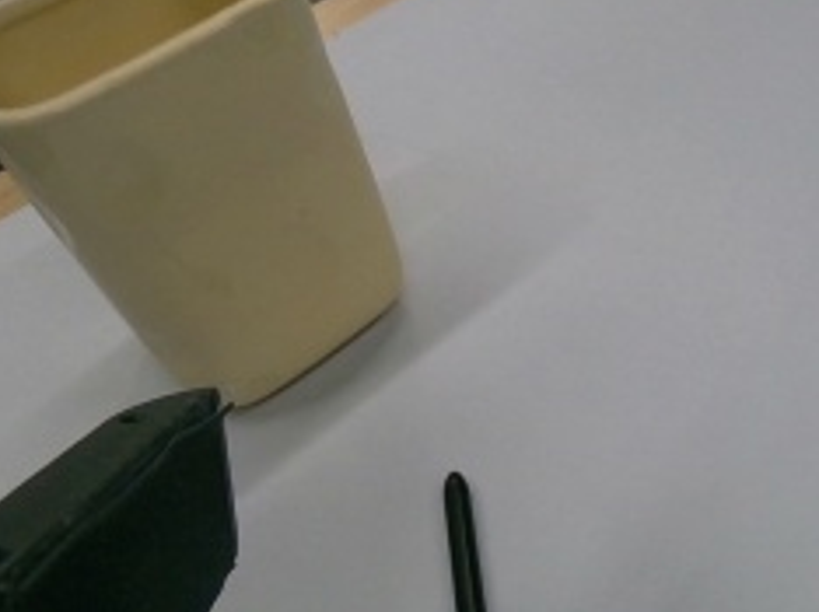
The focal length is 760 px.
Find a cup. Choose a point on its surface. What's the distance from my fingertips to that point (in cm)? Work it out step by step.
Where the fingertips would meet: pixel (569, 420), depth ≈ 11.4 cm
Cup: pixel (141, 82), depth ≈ 16.6 cm
Ahead = object depth − fingertip depth = 16.6 − 11.4 = 5.2 cm
Right of the fingertips ≈ -8.9 cm
Down from the fingertips ≈ -7.1 cm
Straight-line distance = √(ahead² + right² + down²) = √(5.2² + (-8.9)² + (-7.1)²) = 12.5 cm
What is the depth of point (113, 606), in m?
0.069
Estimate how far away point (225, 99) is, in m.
0.180
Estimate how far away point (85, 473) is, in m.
0.071
